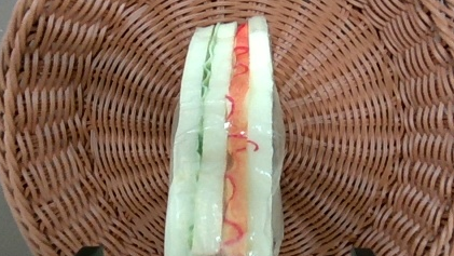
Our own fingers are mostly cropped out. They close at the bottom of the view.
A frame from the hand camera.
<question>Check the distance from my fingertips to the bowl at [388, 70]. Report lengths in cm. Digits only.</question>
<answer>17</answer>
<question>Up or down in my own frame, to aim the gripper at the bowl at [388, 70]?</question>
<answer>up</answer>
